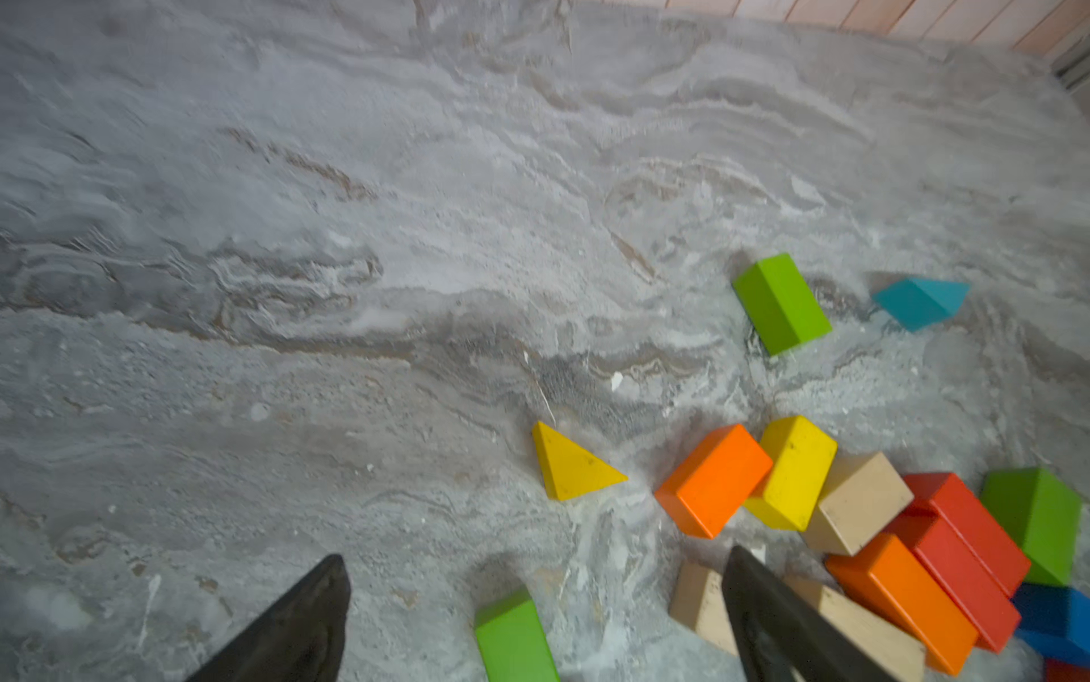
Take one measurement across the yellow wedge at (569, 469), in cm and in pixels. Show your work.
Physical size ≈ 3.0 cm
Endpoints: (551, 498), (583, 448)
Size in pixels = √((583 − 551)² + (498 − 448)²) = 59 px
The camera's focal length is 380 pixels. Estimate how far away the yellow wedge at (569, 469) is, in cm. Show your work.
Distance = focal length × physical size ÷ size in pixels = 380 × 3.0 ÷ 59 = 19.3 cm
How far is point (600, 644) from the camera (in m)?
0.202
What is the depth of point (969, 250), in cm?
33.4
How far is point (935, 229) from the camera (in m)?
0.338
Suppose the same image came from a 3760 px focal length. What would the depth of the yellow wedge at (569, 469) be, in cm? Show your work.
Distance = focal length × physical size ÷ size in pixels = 3760 × 3.0 ÷ 59 = 191.2 cm
